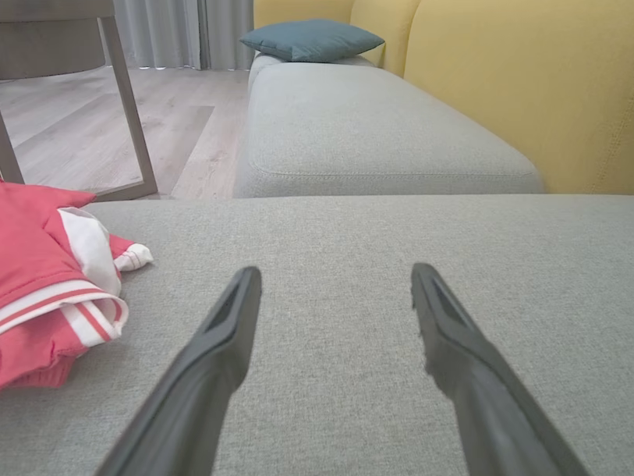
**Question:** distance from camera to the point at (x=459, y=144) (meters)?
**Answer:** Approximately 0.701 m.

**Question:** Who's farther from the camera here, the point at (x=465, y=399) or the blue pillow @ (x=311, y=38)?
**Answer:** The blue pillow @ (x=311, y=38).

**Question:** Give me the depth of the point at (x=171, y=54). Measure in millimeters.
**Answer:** Approximately 3415 mm.

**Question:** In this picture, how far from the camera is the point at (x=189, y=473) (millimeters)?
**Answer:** Approximately 62 mm.

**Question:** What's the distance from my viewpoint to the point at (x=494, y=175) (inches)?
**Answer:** Approximately 25.8 in.

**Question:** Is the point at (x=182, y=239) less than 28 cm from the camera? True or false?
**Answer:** False.

